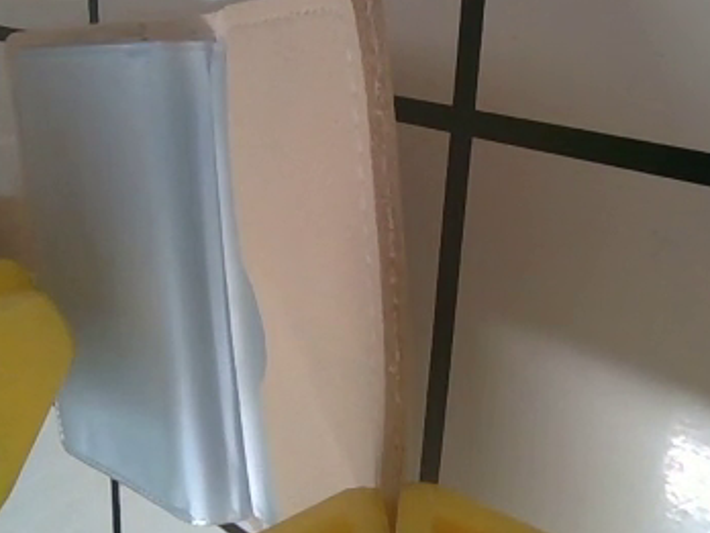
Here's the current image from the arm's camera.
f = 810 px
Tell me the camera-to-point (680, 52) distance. Approximately 4 inches.
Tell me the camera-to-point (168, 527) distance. Approximately 8 inches.
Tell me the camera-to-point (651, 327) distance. Approximately 4 inches.
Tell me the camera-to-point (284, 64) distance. Approximately 5 inches.
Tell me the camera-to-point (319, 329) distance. Approximately 5 inches.
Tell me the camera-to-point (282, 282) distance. Approximately 5 inches.
